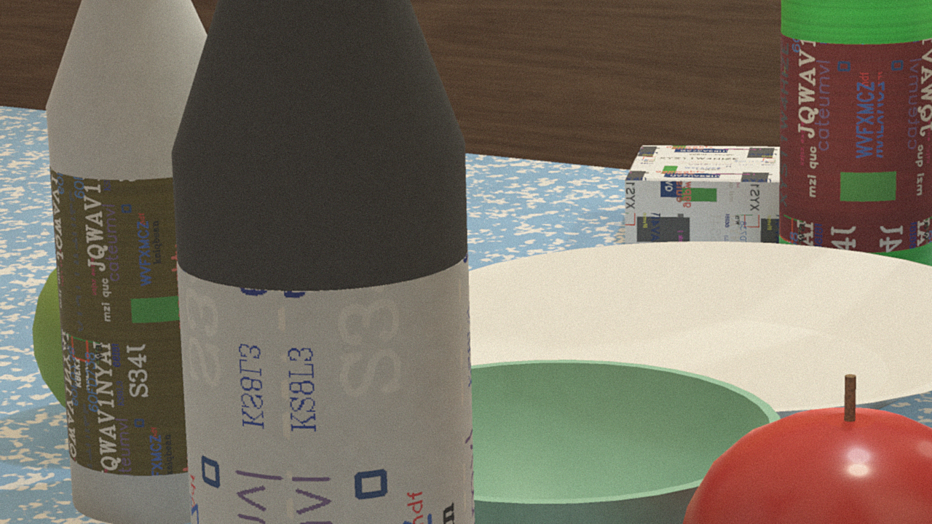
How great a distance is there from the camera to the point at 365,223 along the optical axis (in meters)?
0.459

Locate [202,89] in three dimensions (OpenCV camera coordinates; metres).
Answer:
(-0.052, -0.034, 0.469)

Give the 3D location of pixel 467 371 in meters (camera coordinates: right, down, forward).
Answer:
(0.000, 0.023, 0.490)

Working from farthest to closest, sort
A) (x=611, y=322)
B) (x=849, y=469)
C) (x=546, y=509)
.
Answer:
(x=611, y=322), (x=546, y=509), (x=849, y=469)

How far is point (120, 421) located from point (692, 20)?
72.6cm

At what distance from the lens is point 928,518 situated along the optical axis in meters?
0.495

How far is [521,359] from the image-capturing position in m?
0.794

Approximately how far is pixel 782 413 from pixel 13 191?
0.513m

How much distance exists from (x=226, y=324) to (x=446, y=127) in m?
0.059

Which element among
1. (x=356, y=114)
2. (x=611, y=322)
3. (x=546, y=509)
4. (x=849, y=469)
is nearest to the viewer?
(x=356, y=114)

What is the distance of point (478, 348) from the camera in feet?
2.589

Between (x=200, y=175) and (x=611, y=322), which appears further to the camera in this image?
(x=611, y=322)

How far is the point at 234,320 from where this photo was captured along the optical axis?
18.39 inches

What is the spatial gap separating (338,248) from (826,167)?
1.487 feet

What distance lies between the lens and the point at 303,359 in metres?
0.464

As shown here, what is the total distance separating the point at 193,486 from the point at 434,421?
0.054 m

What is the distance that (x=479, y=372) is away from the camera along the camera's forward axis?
0.658 metres

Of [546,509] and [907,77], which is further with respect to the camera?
[907,77]

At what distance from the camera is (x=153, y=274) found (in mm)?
646

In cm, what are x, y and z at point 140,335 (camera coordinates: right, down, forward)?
(-8.9, 2.0, 65.0)

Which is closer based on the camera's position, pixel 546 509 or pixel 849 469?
pixel 849 469

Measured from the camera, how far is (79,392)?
0.663 metres

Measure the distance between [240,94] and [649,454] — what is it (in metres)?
0.228
